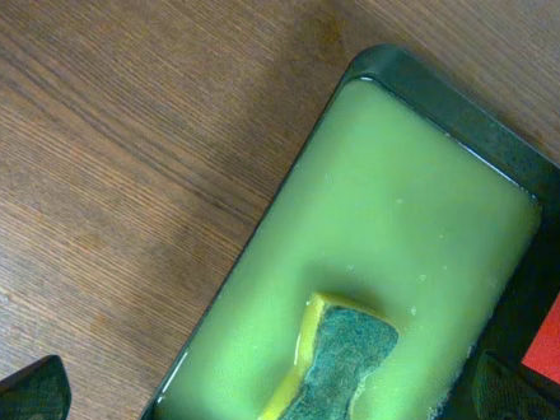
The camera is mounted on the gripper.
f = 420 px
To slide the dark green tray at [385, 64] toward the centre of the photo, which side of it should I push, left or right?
right

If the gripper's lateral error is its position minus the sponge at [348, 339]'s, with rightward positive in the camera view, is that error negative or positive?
negative

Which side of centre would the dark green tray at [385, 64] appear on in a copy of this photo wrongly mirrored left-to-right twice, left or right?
right

